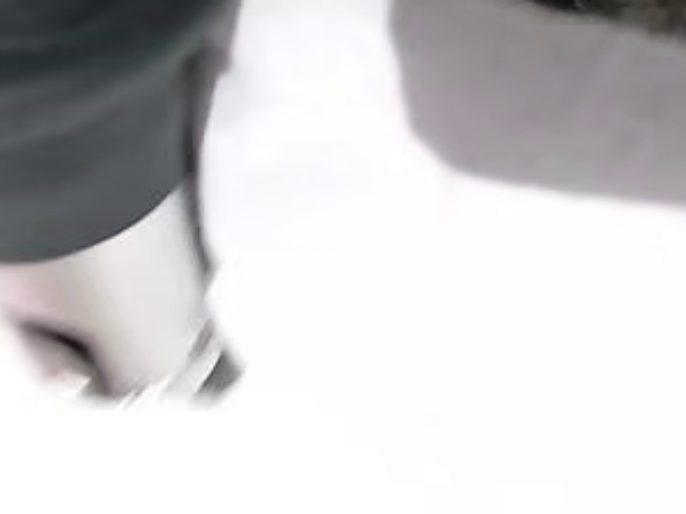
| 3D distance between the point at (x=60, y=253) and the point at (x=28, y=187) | 0.9 cm. |
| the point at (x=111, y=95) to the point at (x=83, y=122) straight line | 0.5 cm. |
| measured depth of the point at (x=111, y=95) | 7.5 cm. |
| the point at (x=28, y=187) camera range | 8.1 cm. |
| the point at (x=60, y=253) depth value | 8.6 cm. |
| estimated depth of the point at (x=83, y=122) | 7.6 cm. |
